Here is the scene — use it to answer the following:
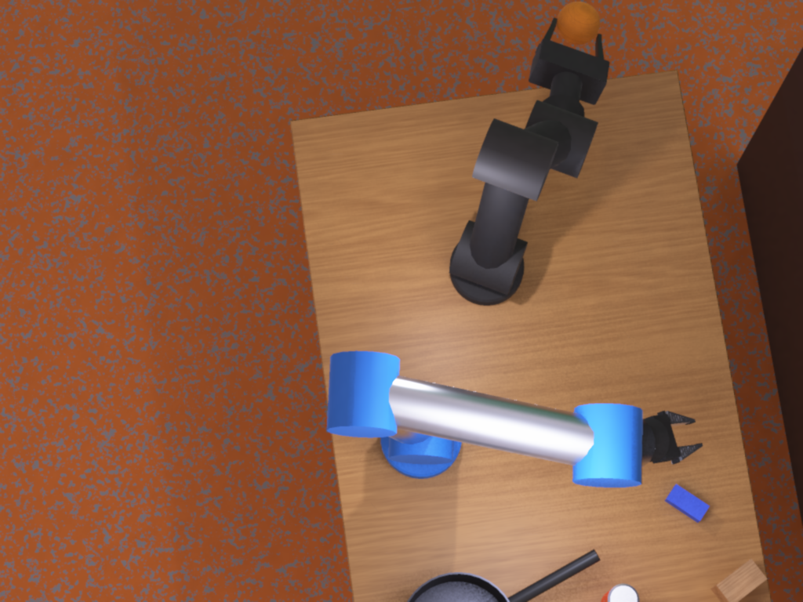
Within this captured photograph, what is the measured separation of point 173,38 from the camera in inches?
179.52

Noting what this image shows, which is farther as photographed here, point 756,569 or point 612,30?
point 612,30

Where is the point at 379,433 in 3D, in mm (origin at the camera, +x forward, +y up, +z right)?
(3197, -208, -35)

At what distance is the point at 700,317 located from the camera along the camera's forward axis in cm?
365.3

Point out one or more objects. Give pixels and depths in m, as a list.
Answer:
- block [687, 503]: 3.551 m

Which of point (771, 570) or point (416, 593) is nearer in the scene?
point (416, 593)

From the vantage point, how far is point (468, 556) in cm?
355.8

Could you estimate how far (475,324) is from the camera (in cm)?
365.0

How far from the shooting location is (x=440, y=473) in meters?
3.581

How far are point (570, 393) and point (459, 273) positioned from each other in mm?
297

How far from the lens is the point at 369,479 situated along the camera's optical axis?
3.588m

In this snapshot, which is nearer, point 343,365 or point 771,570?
point 343,365

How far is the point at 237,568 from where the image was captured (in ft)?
14.100

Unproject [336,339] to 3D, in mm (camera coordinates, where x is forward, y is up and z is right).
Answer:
(3643, -69, -115)

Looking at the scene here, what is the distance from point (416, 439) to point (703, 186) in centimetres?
136.8

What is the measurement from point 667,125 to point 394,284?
0.582 m

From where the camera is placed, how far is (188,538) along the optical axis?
4312 mm

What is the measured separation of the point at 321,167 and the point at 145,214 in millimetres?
863
